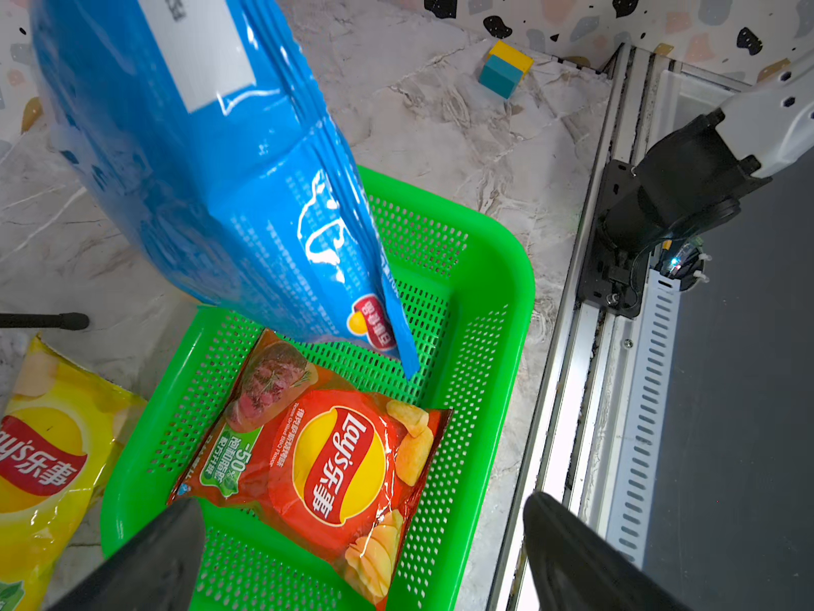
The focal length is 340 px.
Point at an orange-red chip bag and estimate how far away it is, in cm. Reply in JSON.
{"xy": [318, 452], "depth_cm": 27.7}
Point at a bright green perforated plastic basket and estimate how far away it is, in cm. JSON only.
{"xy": [461, 266], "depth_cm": 36.1}
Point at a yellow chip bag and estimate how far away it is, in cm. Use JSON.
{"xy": [67, 412], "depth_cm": 29.3}
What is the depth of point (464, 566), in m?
0.248
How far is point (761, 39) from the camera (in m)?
0.453
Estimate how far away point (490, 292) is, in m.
0.342
